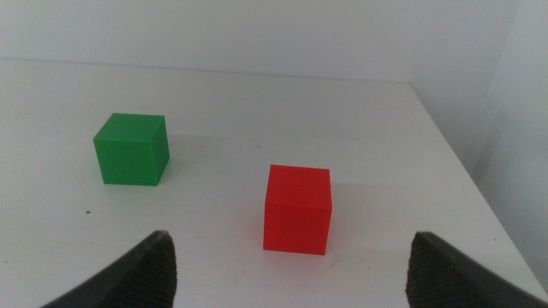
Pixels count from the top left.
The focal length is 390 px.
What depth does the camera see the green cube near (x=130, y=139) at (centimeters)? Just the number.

34.6

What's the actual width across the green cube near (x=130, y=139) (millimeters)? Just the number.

72

